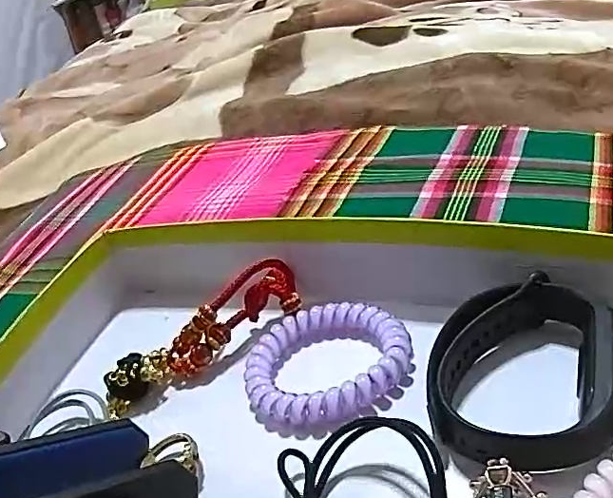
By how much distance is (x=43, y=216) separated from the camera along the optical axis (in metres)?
0.40

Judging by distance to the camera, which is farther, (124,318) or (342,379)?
(124,318)

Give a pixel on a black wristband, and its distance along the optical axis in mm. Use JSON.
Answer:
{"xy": [604, 388], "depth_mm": 131}

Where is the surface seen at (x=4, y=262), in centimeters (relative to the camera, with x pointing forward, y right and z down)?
(35.8, -20.3, -0.4)

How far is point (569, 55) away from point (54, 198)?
50.9cm

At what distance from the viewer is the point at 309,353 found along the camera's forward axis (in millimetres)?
193

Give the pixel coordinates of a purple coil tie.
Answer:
[315,411]

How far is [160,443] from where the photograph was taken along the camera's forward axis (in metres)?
0.18

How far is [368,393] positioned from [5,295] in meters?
0.25

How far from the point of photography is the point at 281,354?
19.5cm

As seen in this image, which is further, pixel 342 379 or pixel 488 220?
pixel 488 220

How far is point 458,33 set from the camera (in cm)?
66.8

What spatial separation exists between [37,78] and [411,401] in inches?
93.28

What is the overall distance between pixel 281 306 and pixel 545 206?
0.12 metres

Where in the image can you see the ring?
(181,450)

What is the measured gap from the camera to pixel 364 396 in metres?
0.17

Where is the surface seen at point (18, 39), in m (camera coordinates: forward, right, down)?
(2.008, -1.140, -0.888)

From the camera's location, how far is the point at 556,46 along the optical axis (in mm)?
596

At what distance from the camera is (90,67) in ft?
3.38

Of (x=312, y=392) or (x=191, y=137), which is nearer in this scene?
(x=312, y=392)
